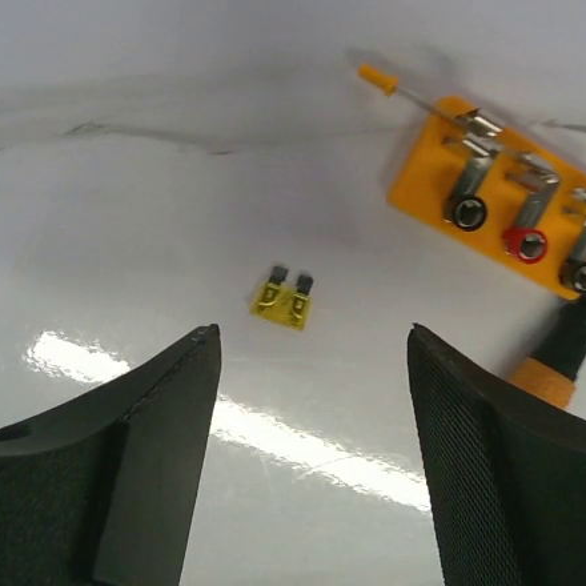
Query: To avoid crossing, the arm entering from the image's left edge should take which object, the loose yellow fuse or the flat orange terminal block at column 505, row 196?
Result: the loose yellow fuse
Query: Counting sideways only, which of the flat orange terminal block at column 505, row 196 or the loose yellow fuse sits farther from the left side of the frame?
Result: the flat orange terminal block
